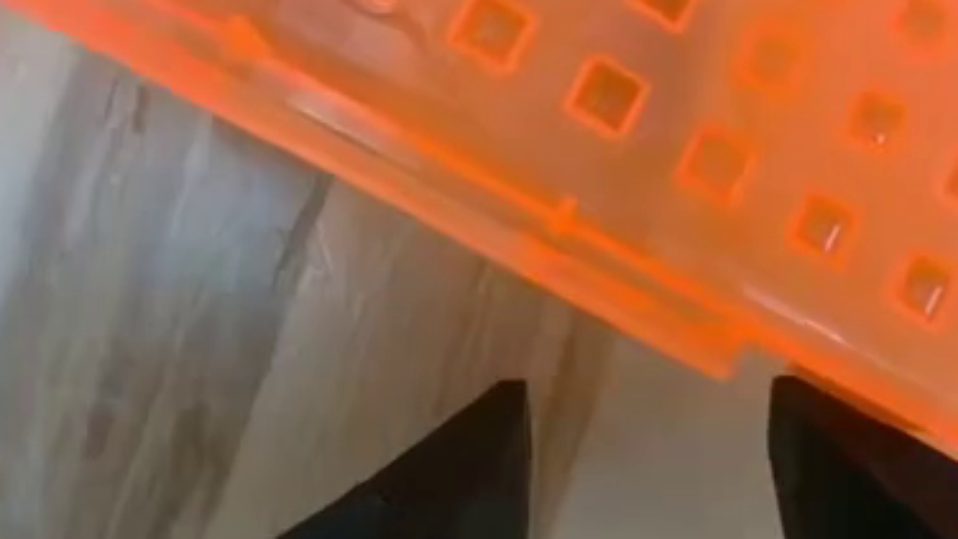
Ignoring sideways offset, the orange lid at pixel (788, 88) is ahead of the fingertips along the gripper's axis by 2.5 cm.
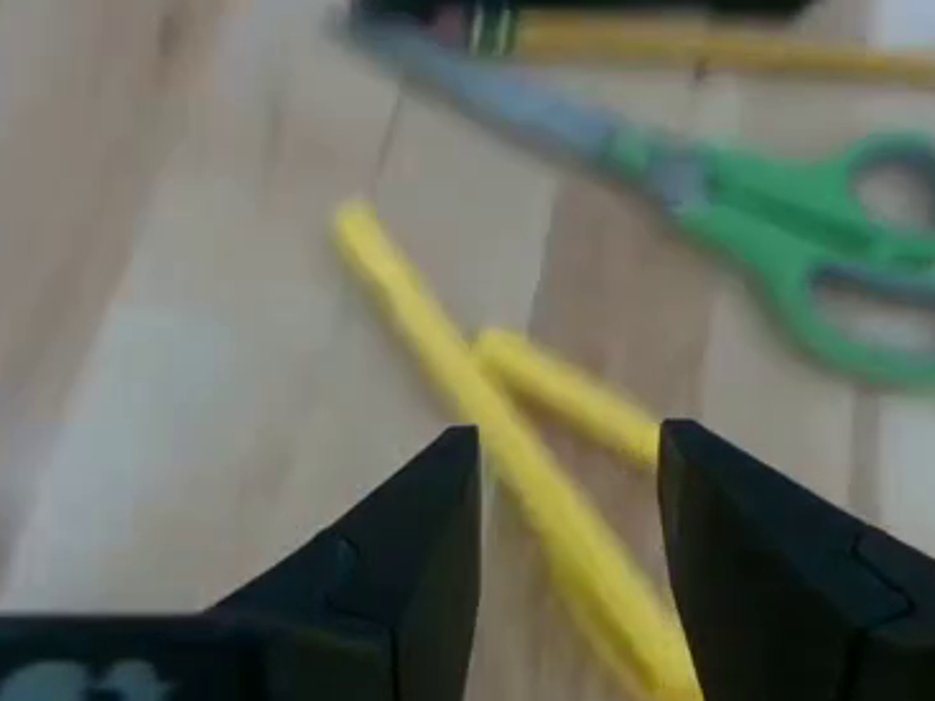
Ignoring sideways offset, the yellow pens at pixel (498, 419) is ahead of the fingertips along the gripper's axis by 6.4 cm.
